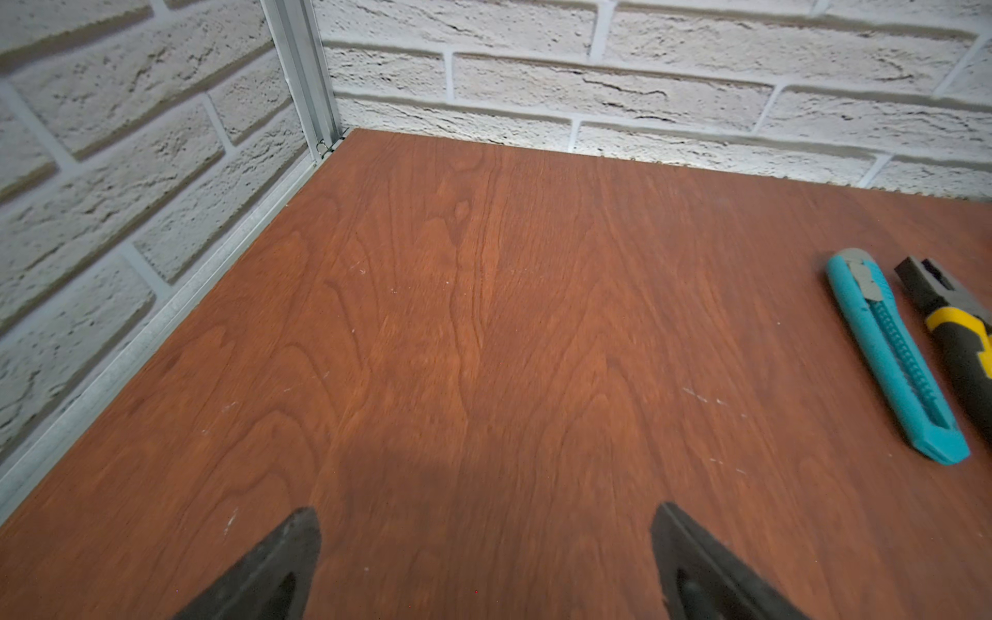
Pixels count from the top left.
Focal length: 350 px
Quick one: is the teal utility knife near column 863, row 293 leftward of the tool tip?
no
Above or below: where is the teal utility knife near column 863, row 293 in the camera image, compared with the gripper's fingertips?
above
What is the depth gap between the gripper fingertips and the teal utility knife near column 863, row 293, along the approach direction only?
6.0 in
